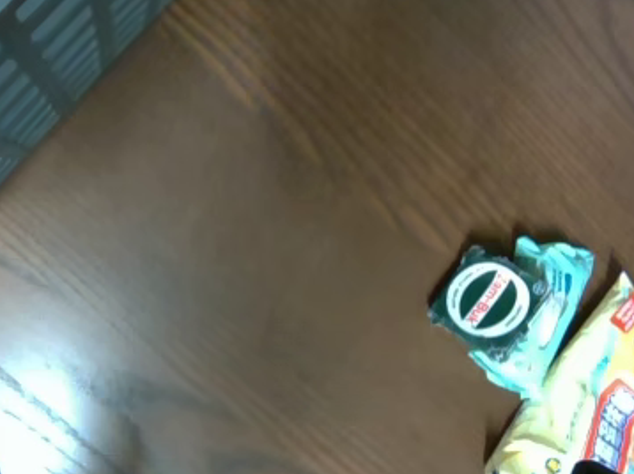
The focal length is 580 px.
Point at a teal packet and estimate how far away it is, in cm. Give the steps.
Pixel: (532, 289)
Edges: (478, 364), (534, 242)
Size in pixels = sqrt((534 - 478)^2 + (364 - 242)^2) = 134 px
Real size ≈ 10.0 cm
Depth = focal length * real size / size in pixels = 580 * 10.0 / 134 = 43.3 cm
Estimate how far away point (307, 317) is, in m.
0.42
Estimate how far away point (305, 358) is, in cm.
42.7
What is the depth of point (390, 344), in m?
0.44
